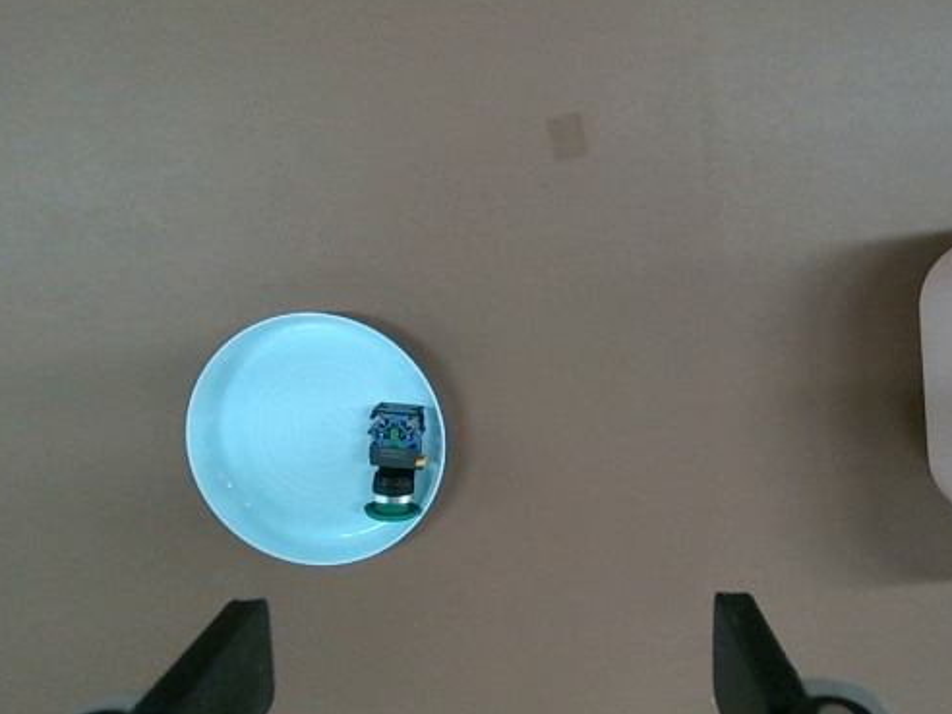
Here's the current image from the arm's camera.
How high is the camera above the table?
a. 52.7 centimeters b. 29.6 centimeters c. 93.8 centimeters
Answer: a
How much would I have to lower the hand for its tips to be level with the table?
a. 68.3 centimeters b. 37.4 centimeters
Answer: b
